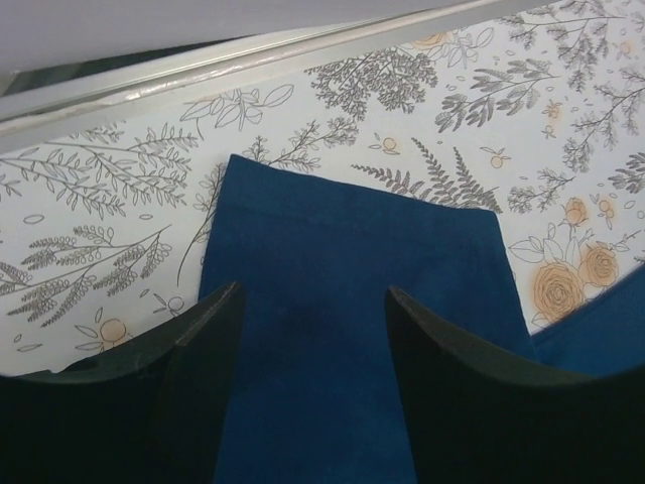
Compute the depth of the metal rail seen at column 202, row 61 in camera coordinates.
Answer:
21.1 centimeters.
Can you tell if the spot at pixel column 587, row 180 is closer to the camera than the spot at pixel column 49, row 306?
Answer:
No.
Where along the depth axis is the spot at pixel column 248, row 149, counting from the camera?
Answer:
20.6 centimeters.
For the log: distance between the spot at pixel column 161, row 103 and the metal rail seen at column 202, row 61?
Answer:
3.4 centimeters.
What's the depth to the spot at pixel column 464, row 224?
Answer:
23.0 centimeters.
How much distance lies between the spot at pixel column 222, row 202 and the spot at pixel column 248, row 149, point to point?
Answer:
3.2 centimeters.
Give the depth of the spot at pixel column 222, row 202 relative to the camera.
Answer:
19.7 centimeters.
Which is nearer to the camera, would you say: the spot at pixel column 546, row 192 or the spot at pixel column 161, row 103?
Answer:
The spot at pixel column 161, row 103.
